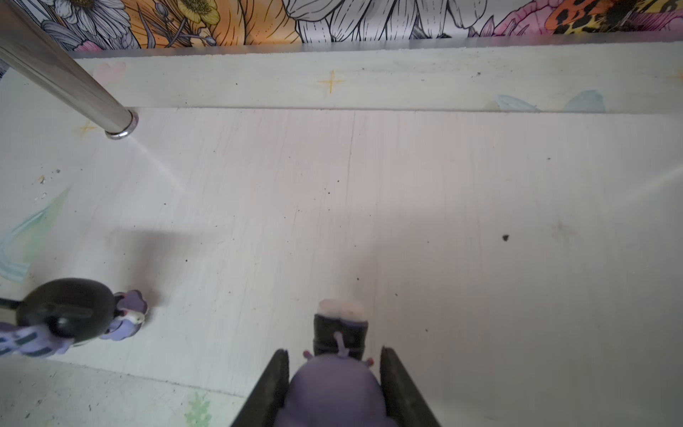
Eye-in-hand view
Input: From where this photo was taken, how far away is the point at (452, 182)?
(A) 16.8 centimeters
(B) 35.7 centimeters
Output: (A) 16.8 centimeters
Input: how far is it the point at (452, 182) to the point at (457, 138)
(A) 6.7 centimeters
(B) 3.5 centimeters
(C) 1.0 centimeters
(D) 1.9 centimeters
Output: (B) 3.5 centimeters
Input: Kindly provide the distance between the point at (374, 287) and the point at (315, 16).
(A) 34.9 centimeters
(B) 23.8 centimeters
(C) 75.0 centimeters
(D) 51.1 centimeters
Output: (A) 34.9 centimeters
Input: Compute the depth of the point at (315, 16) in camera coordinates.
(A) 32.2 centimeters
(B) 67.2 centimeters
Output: (A) 32.2 centimeters
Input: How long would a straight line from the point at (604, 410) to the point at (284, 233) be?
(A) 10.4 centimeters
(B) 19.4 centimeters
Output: (B) 19.4 centimeters
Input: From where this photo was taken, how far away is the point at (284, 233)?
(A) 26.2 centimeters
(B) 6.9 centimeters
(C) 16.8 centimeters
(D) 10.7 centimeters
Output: (C) 16.8 centimeters
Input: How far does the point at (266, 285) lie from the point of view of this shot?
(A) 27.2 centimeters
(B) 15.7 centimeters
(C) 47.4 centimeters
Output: (B) 15.7 centimeters
